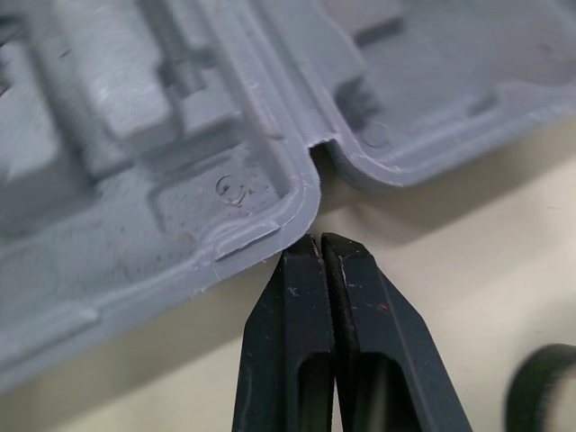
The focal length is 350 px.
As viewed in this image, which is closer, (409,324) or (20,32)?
(409,324)

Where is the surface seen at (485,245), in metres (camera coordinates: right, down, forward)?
(0.058, 0.008, 0.103)

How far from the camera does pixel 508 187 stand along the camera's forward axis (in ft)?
0.351

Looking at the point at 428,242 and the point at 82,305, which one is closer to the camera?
the point at 82,305

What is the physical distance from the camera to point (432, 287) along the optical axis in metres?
0.099

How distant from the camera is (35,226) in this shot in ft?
0.311

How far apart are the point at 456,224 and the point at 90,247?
104 millimetres

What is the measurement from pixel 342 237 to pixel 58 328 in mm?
67

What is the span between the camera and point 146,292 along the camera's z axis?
0.071 m

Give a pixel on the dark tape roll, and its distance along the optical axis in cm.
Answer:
[540, 387], 9.3 cm

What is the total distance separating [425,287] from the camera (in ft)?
0.325

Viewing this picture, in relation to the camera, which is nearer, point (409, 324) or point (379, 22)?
point (409, 324)

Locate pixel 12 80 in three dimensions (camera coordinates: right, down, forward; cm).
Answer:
(-7.0, -3.5, 8.7)

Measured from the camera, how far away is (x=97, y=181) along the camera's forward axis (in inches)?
3.81

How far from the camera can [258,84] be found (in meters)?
0.084

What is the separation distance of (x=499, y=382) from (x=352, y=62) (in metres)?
0.094

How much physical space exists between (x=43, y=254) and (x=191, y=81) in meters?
0.061

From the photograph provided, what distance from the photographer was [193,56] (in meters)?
0.090
